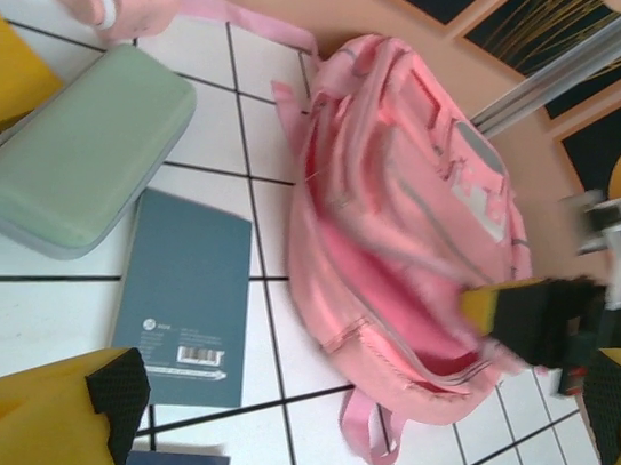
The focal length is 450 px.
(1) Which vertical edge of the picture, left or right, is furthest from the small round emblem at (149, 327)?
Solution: right
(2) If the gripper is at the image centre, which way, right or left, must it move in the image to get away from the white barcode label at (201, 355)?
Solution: right
